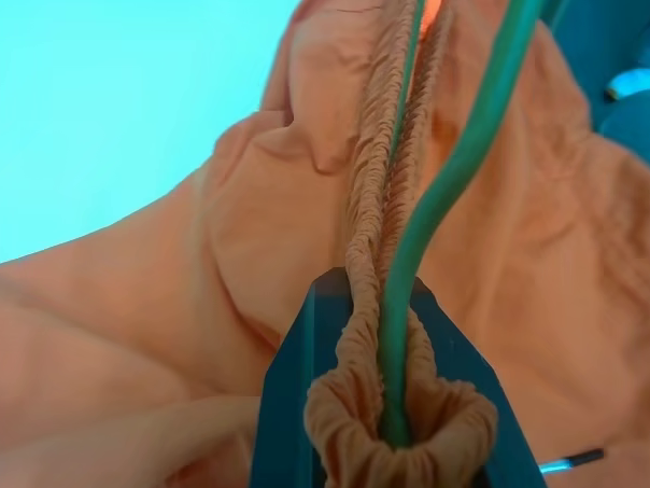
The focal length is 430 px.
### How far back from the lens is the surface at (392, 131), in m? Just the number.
0.102

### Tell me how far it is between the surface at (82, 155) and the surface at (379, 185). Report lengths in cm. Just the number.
17.7

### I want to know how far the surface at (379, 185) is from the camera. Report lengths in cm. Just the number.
9.3

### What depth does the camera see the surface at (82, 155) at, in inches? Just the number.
8.2

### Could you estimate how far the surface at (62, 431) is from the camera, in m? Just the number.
0.122

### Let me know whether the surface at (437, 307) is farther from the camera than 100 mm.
No.

